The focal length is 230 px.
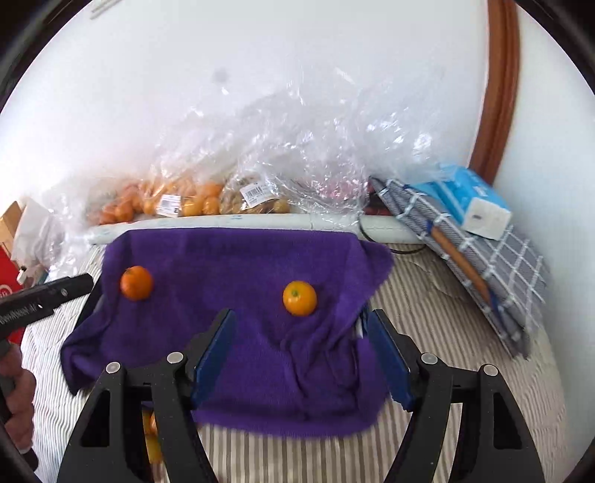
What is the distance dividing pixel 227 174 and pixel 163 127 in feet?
0.540

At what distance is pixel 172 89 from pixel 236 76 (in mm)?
120

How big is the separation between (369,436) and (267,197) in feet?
1.036

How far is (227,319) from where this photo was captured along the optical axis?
0.098m

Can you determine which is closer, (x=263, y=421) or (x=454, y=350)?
(x=263, y=421)

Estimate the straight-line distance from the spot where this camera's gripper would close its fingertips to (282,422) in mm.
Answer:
87

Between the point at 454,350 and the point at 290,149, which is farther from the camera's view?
the point at 290,149

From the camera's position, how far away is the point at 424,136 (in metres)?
0.170

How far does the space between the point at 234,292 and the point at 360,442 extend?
0.196 m

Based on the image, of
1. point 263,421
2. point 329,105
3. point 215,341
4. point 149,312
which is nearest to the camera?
point 215,341

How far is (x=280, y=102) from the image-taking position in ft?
0.962

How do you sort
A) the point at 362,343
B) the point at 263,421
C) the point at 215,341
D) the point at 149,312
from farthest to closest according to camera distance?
the point at 149,312
the point at 362,343
the point at 263,421
the point at 215,341

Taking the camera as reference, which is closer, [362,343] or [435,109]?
[362,343]

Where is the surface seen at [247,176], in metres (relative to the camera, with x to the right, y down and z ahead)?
(-0.079, -0.112, 0.317)

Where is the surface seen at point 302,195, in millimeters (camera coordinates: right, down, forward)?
(2, -75, 290)

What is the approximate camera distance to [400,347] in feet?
0.259

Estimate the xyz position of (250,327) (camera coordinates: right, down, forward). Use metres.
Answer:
(-0.049, 0.072, 0.210)

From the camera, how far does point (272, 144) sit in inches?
12.21

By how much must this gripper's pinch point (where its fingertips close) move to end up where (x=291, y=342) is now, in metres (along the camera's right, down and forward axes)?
(-0.010, 0.046, 0.072)

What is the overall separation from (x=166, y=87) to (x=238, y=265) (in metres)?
0.348

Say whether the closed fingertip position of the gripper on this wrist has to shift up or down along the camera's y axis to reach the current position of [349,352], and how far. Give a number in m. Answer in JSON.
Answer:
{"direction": "down", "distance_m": 0.052}

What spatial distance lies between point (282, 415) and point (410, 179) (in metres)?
0.278

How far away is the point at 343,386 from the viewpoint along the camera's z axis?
0.551ft

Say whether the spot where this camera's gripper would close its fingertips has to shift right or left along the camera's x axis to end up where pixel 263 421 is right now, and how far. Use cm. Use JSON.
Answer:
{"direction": "left", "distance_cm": 2.8}

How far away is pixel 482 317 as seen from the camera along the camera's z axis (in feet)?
0.701

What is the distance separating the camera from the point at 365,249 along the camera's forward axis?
0.828ft

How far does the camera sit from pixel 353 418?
0.451ft
